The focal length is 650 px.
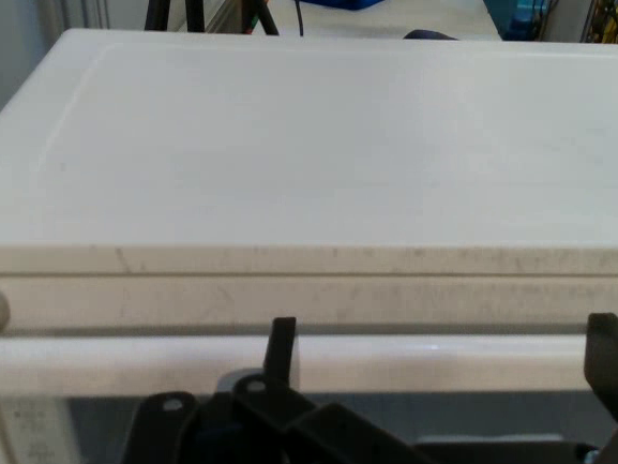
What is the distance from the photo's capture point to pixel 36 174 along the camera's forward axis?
0.344 m

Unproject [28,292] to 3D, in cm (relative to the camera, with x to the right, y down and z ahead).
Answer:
(-13.0, 2.8, 30.6)

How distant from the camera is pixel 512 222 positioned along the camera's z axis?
0.325 m

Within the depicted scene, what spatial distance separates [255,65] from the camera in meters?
0.491

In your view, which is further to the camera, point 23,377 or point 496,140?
point 496,140

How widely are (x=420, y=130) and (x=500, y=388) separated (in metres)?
0.184

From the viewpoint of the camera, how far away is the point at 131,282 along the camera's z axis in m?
0.306

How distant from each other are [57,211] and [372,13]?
1545 millimetres

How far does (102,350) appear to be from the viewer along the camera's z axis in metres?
0.268

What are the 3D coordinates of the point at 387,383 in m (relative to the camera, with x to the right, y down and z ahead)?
(0.033, 0.064, 0.277)

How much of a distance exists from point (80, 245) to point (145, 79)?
0.195 metres

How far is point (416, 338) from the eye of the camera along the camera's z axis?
280 mm

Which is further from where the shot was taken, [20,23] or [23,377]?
[20,23]

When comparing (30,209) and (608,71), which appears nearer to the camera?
(30,209)

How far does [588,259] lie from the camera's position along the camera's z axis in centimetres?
31.4

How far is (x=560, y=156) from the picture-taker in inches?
15.18

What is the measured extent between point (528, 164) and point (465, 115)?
0.072 metres

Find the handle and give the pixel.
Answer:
[300, 357]
